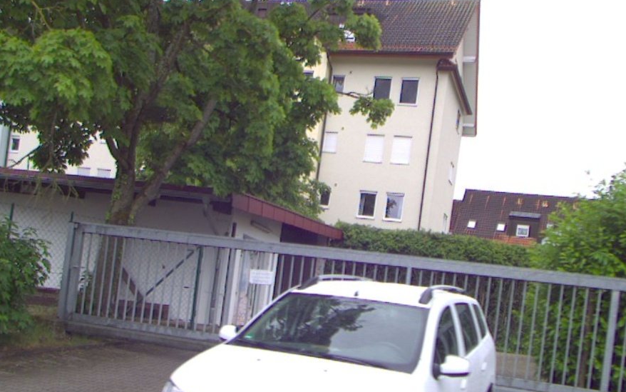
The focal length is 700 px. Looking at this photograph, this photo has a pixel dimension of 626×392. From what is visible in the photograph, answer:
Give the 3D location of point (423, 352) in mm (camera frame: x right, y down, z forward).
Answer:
(751, 1013, 4684)

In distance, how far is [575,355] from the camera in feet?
29.8

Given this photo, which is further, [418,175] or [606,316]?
[418,175]

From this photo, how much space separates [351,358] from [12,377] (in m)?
5.42

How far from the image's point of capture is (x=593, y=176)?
9475mm

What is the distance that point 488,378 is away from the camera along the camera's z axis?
20.5 ft

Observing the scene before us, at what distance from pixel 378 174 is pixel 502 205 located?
29431mm

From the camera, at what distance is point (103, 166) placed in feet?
134

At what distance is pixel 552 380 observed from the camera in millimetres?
9656

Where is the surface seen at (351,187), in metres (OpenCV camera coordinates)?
(1.92, -0.34, 36.10)

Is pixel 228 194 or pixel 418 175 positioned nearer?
pixel 228 194

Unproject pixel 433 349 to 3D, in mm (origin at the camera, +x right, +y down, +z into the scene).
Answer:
(829, 1013, 4772)

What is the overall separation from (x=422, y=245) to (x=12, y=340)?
54.8 feet

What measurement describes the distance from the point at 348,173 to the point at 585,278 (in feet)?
90.6

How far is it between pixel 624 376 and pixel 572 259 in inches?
66.2

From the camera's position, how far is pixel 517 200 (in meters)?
62.6

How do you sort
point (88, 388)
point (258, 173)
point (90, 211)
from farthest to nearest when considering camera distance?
point (90, 211) > point (258, 173) > point (88, 388)

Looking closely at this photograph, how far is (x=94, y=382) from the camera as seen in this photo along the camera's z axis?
27.0ft

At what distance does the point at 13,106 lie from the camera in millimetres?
7466

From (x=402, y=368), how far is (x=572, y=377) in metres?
5.57

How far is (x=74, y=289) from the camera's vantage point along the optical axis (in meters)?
10.6

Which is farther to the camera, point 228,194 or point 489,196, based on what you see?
point 489,196

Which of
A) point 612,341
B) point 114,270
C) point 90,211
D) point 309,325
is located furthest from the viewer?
point 90,211
